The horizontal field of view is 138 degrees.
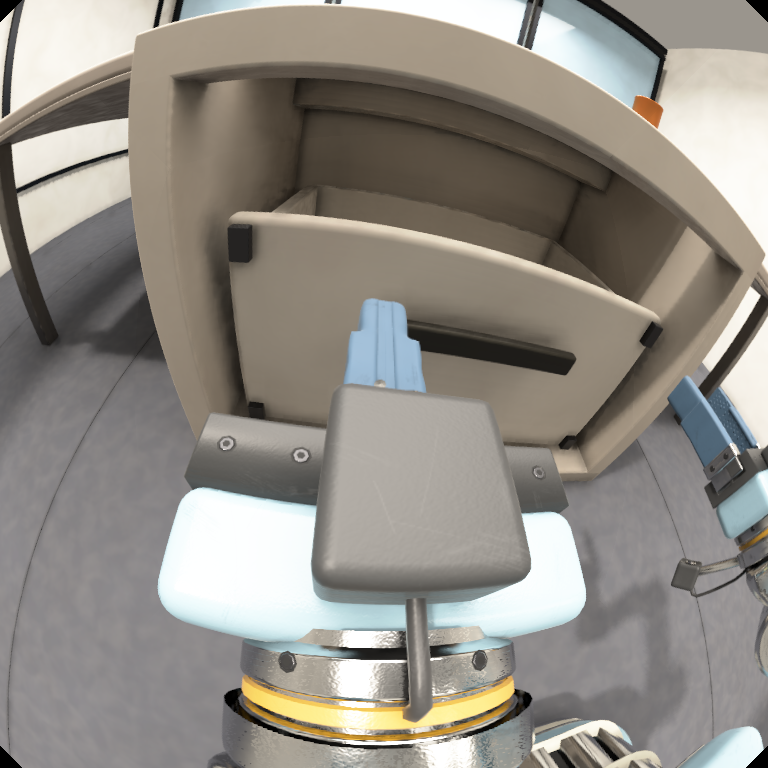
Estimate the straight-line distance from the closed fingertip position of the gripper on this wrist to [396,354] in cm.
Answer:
4.4

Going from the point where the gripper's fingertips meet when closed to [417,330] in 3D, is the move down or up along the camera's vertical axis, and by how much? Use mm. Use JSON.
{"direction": "up", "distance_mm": 39}

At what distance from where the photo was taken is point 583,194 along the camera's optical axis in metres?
0.697

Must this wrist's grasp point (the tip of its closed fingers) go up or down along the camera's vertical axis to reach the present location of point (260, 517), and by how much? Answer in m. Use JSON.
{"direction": "down", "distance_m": 0.056}

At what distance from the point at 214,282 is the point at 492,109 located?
433 millimetres

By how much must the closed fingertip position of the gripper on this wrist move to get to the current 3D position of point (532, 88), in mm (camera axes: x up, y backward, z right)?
(239, -21, 137)

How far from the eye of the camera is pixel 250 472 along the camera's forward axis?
0.062 meters

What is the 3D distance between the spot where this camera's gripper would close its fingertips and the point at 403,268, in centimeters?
27.4

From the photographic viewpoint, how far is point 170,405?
626mm

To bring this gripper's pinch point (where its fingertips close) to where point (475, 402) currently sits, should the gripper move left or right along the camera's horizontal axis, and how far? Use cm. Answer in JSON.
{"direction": "right", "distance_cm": 2.0}

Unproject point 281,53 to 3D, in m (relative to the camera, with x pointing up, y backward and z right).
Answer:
(0.286, -0.157, -0.089)

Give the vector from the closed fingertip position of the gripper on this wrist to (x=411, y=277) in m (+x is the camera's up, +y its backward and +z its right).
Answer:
(0.113, -0.253, 0.039)

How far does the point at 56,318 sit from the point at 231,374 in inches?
39.67

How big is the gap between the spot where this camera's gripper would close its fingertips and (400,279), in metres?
0.279

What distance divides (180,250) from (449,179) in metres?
0.733

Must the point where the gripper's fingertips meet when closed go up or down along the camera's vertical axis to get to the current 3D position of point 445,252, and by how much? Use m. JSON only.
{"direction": "up", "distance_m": 0.141}

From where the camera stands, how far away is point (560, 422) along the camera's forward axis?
63.4 cm

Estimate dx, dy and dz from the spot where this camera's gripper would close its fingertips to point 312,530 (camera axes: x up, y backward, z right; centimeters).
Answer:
(-5.8, 10.0, -1.2)

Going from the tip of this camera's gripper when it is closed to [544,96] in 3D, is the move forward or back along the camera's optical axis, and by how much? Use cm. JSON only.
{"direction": "forward", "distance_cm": 2.4}

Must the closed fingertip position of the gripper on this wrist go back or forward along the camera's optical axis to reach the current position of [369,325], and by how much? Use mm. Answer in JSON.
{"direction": "back", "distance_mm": 28}
